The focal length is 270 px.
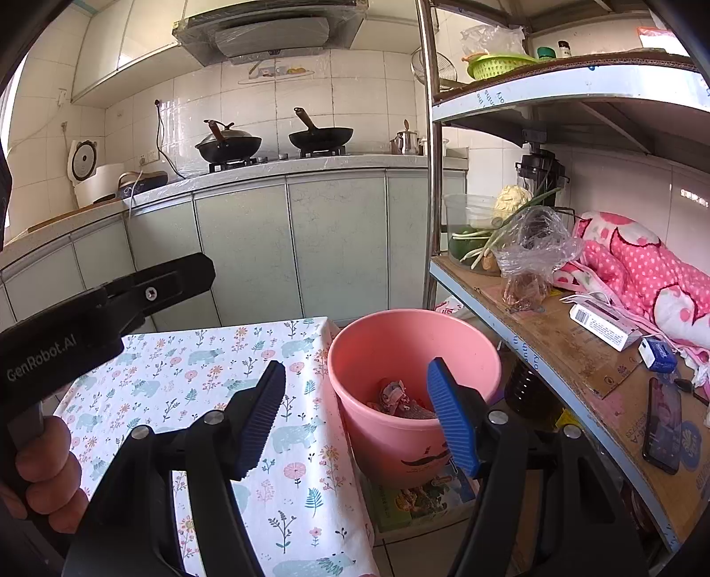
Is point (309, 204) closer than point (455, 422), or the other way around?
point (455, 422)

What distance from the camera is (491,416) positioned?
76 millimetres

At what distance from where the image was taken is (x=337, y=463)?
23.5 centimetres

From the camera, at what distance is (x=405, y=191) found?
3.519 feet

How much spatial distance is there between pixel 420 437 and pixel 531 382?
0.54 m

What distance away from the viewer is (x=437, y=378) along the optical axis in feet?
0.36

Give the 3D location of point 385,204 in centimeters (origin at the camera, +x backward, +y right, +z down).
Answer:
(-108.2, 12.2, -36.5)

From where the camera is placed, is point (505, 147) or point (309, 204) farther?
point (309, 204)

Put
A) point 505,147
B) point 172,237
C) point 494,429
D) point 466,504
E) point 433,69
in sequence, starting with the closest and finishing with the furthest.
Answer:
1. point 494,429
2. point 466,504
3. point 433,69
4. point 505,147
5. point 172,237

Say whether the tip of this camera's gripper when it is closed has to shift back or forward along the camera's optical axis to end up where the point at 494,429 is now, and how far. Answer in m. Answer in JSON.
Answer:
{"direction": "back", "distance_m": 0.058}

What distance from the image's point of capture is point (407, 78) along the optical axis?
1307 millimetres

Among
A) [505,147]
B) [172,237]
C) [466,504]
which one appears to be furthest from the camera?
[172,237]

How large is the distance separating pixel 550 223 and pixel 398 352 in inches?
15.55

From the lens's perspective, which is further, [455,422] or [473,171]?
[473,171]

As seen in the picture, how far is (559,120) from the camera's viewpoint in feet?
1.59

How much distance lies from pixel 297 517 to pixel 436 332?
1.099 ft

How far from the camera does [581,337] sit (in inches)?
12.29

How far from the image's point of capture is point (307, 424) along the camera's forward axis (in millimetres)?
286

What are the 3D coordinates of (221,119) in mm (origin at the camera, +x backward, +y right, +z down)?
(-1230, -796, -1022)

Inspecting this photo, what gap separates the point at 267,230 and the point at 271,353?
2.456 feet

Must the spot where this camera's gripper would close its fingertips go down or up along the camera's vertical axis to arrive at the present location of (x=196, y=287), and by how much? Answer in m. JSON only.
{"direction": "up", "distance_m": 0.039}

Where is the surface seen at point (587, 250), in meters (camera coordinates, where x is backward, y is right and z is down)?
(-0.401, 0.469, -0.085)

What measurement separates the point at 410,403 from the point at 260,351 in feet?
0.90

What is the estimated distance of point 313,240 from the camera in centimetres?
109.2

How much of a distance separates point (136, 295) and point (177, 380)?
35.9 cm

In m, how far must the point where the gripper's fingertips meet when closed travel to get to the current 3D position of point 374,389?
0.35

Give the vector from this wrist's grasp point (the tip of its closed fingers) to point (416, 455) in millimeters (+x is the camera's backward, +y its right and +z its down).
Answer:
(-159, 72, 162)
